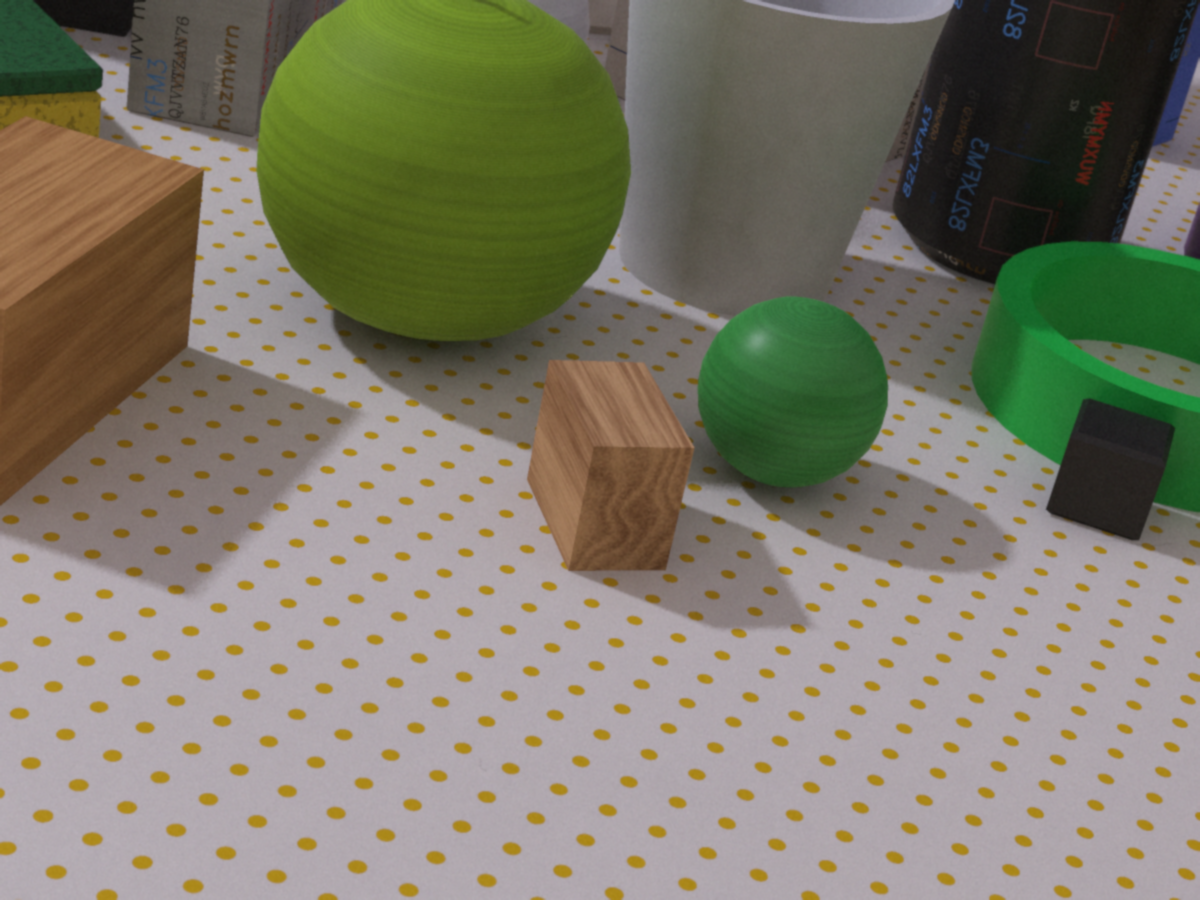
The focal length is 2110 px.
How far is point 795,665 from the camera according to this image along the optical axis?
39.1cm

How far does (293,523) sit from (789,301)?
11.2 centimetres

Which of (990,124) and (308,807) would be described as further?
(990,124)

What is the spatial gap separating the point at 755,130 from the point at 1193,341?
0.446ft

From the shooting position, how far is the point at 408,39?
43.5 centimetres

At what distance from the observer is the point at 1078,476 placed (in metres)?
0.452

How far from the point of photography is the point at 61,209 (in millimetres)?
406

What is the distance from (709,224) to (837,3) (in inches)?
2.98

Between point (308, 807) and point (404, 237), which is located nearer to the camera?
point (308, 807)

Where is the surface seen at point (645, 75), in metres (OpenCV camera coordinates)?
(0.011, -0.088, 0.498)

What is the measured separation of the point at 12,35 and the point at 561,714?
258 mm

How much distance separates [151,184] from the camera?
0.423 metres

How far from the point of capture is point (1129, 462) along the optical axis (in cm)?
44.6

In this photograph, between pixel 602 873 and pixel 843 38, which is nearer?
pixel 602 873

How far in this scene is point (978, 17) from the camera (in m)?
0.536

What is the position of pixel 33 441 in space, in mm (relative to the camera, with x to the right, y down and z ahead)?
(-106, -2, 395)

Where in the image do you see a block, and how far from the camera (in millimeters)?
[608,465], 394 millimeters

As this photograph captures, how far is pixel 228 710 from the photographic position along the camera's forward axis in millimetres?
350
